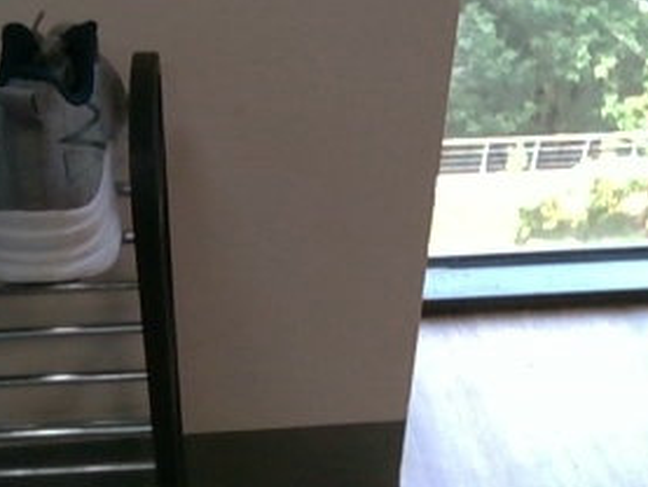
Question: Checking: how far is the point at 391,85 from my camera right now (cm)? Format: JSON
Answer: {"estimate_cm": 66.0}

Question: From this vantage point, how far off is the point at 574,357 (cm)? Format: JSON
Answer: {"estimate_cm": 124.6}

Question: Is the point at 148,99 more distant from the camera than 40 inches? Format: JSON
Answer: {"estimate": false}

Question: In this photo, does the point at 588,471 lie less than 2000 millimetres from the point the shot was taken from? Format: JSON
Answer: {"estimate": true}

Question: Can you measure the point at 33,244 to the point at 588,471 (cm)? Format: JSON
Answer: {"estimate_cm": 78.7}

